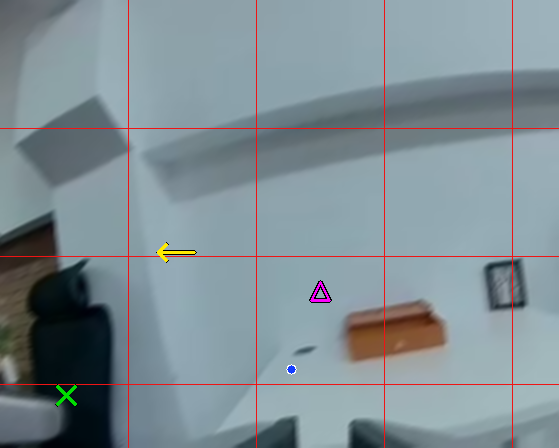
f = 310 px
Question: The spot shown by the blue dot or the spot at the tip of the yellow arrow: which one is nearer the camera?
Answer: spot shown by the blue dot

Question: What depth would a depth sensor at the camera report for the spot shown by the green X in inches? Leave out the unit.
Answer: 33.7

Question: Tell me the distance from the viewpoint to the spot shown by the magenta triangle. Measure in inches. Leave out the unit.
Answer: 41.4

